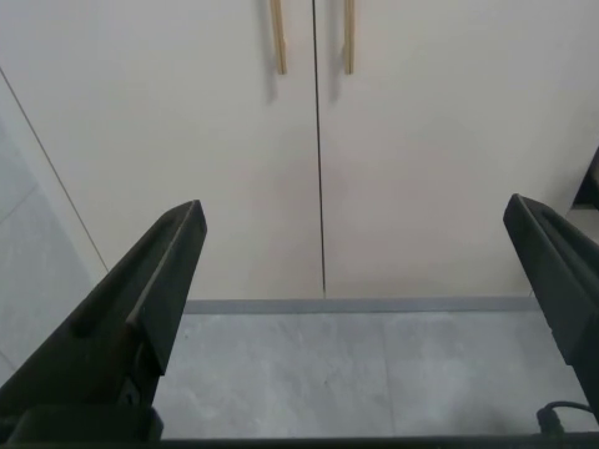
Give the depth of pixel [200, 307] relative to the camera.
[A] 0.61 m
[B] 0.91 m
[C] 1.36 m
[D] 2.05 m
[B] 0.91 m
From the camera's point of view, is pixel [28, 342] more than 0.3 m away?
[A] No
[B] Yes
[B] Yes
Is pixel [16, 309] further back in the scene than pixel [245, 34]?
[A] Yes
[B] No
[A] Yes
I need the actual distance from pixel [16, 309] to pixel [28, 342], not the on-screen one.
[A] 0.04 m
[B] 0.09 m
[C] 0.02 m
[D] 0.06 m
[D] 0.06 m
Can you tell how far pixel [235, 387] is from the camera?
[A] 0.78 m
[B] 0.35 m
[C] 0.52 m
[A] 0.78 m
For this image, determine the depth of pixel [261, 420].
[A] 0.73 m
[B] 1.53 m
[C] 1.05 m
[A] 0.73 m
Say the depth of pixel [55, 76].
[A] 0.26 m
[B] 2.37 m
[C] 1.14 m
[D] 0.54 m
[D] 0.54 m
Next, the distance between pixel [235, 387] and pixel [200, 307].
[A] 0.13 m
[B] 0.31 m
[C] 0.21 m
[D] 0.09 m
[C] 0.21 m
